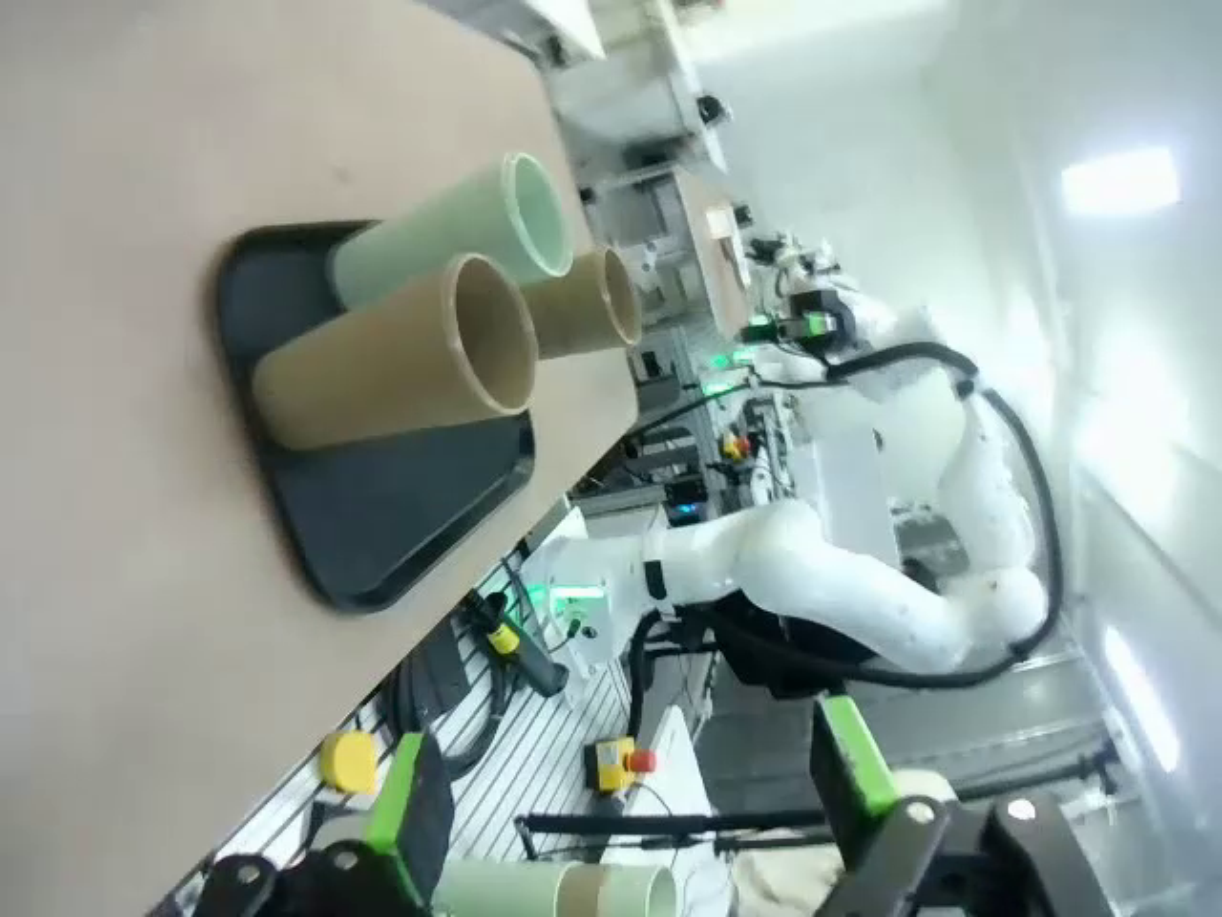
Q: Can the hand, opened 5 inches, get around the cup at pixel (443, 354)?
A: Yes
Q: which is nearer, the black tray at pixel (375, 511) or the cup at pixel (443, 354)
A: The cup
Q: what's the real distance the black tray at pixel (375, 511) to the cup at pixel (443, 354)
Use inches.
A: 7.7 inches
